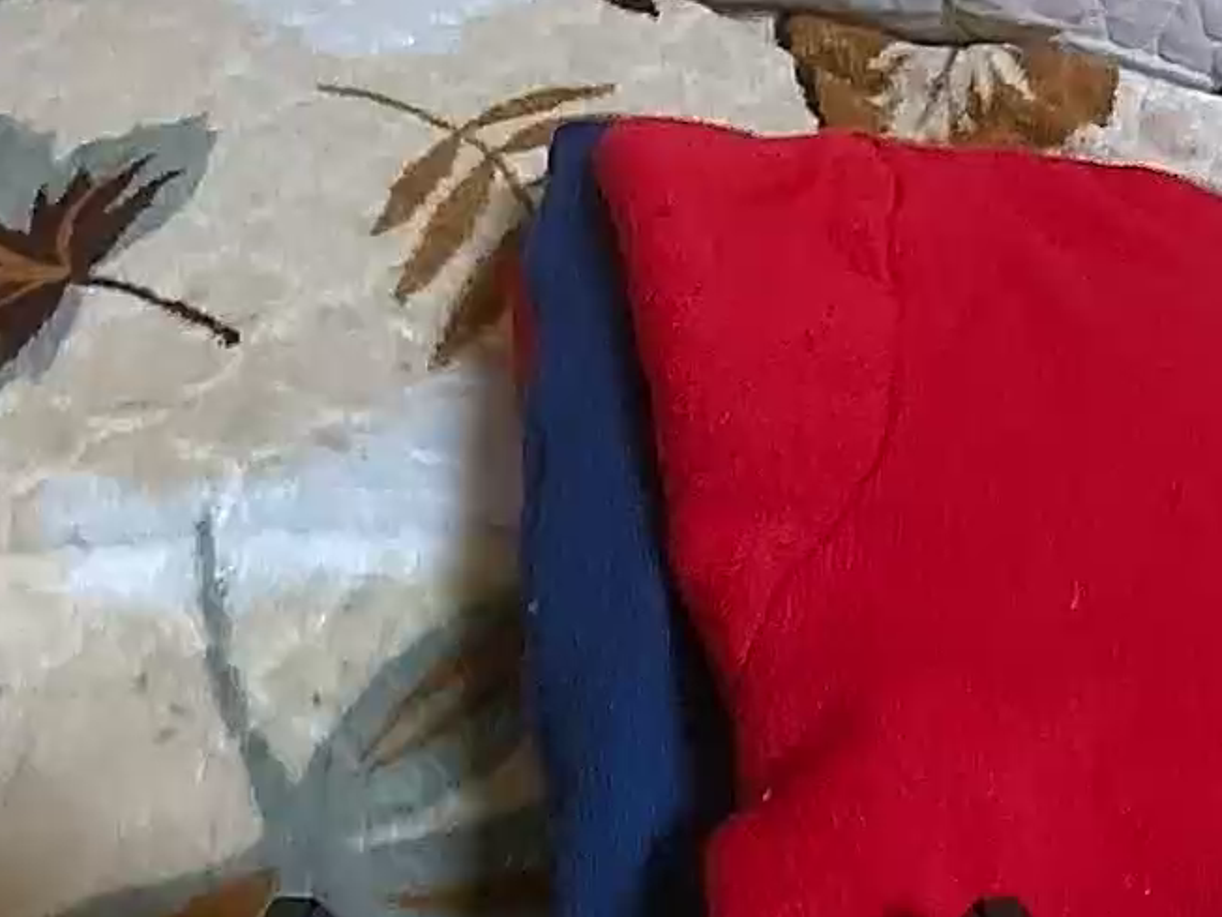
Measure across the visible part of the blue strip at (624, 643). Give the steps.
Actual size ~ 2.4 cm
Endpoints: (525, 653), (691, 637)
Size in the image = sqrt((691 - 525)**2 + (653 - 637)**2) = 167 px
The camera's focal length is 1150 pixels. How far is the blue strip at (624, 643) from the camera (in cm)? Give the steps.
Depth = focal length * actual size / size in the image = 1150 * 2.4 / 167 = 16.5 cm
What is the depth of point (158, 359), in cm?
21.9
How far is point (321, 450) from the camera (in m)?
0.212
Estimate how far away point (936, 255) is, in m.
0.216
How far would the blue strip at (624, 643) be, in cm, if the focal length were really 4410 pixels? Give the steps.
Depth = focal length * actual size / size in the image = 4410 * 2.4 / 167 = 63.4 cm
